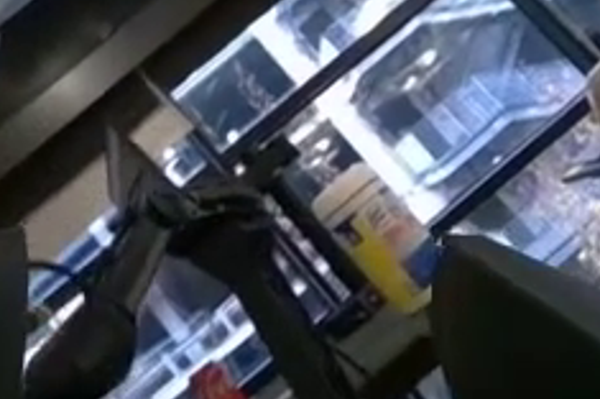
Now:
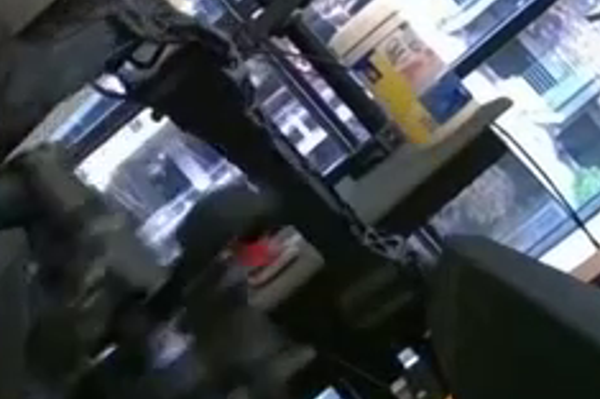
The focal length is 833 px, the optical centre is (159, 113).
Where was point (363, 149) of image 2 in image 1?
[345, 310]
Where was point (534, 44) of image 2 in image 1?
[513, 200]
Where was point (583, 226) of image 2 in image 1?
hidden
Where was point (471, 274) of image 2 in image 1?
on the gripper
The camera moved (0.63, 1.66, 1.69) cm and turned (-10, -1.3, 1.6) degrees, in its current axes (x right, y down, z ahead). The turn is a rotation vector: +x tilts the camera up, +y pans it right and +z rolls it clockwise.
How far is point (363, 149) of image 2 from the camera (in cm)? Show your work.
Same point in image 1: (345, 310)
Lens distortion: small
Without the rotation = (345, 310) rotated by (10, 1.3, -1.6) degrees = (363, 156)
Disparity in y = 156 - 149 = 7 px, too small to triangulate
Depth ≈ 136.6 cm
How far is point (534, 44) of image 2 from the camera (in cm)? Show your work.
Same point in image 1: (513, 200)
Lens distortion: small
Without the rotation = (513, 200) rotated by (10, 1.3, -1.6) degrees = (535, 44)
Disparity in x = 535 - 534 = 1 px, too small to triangulate
Depth ≈ 343.1 cm
